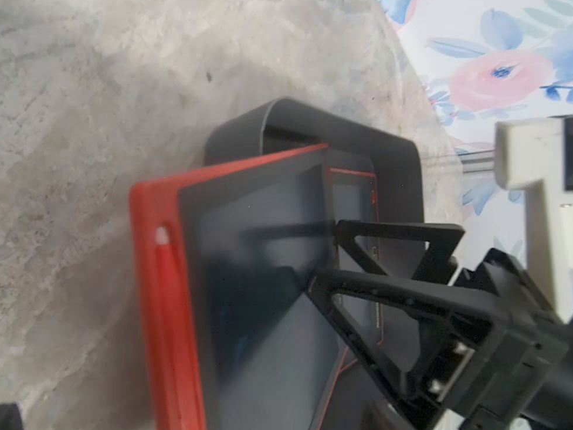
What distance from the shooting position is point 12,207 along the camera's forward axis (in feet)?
0.38

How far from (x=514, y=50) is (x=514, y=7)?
0.08m

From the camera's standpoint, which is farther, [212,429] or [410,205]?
[410,205]

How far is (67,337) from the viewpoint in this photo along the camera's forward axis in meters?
0.14

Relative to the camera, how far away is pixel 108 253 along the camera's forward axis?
0.15 meters

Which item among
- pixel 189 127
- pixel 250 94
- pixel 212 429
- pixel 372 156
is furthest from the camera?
pixel 372 156

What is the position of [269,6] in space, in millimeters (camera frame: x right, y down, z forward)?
(-13, -132, 264)

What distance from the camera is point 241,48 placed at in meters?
0.24

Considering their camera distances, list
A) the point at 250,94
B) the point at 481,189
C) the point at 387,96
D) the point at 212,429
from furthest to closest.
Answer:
the point at 481,189 > the point at 387,96 > the point at 250,94 > the point at 212,429

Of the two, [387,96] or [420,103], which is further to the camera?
[420,103]

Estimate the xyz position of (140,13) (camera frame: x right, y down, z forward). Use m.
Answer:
(-0.067, -0.087, 0.168)

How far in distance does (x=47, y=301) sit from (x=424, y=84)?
647 mm

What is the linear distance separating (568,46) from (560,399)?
0.51 metres

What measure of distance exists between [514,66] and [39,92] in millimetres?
652

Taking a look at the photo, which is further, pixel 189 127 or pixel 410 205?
pixel 410 205

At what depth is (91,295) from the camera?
5.69 inches

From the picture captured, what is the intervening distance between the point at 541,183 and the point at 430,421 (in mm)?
117

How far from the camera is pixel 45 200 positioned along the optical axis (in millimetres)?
127

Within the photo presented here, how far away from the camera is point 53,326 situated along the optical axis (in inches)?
5.13

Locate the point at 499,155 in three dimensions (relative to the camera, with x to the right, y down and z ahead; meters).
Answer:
(0.101, -0.028, 0.225)

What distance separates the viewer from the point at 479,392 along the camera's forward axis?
7.67 inches

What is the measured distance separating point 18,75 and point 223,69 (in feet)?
0.39

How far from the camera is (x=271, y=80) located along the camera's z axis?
0.26 meters
